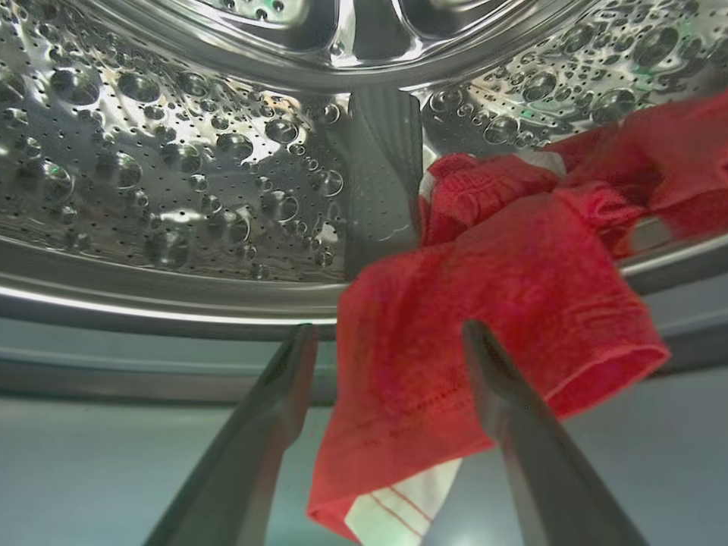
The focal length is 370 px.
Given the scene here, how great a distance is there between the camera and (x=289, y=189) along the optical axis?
28.5 cm

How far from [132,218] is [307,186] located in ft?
0.392

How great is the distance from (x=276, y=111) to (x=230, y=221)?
102 mm

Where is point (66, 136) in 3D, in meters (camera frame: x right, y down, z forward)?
(-0.186, -0.085, 0.237)

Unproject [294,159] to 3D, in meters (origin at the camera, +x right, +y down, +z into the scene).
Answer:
(-0.053, -0.088, 0.294)

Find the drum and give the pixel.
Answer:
[128,152]

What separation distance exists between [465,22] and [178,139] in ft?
0.784

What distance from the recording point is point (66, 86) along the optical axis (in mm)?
242

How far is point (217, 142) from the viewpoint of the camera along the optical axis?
0.284 metres

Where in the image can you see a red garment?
(507, 289)

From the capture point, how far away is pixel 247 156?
0.941 ft

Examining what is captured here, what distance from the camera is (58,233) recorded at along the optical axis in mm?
224

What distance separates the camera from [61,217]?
227mm

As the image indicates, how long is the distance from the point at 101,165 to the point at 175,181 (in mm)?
43

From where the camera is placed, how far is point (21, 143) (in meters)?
0.222

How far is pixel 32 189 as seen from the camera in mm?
221
